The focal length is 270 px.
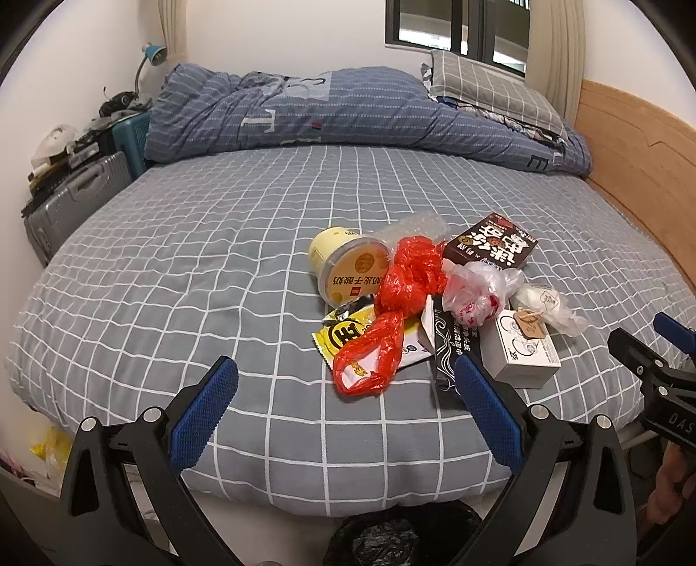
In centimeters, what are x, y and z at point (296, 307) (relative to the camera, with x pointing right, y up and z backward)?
(-5.4, -2.3, -29.1)

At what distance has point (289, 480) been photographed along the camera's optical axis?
0.171 m

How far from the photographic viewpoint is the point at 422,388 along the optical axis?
21.8 centimetres

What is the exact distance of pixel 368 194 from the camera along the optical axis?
53.3cm

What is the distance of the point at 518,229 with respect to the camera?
1.140 feet

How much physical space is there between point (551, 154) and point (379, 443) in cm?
125.0

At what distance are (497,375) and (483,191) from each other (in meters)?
0.572

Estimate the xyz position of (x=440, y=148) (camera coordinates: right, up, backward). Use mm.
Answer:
(344, 498, -834)

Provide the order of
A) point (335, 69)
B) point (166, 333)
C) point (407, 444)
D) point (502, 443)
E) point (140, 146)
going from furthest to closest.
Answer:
point (335, 69), point (140, 146), point (166, 333), point (407, 444), point (502, 443)

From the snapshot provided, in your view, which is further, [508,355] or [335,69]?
[335,69]

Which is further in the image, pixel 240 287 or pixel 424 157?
pixel 424 157

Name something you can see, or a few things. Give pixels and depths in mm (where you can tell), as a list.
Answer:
- red plastic bag [396,305]: 239 mm
- wooden headboard [640,153]
- grey checked bed [174,279]: 318 mm
- dark brown carton [492,244]: 317 mm
- black-lined bin [392,536]
- yellow yogurt cup [348,266]: 264 mm

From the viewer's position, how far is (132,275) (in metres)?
0.316

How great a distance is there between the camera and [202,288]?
12.07 inches

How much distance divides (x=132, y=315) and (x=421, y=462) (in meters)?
0.357

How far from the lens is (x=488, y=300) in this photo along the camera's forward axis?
0.217 metres

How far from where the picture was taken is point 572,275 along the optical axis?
0.352m

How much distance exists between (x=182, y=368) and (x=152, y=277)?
0.587 ft
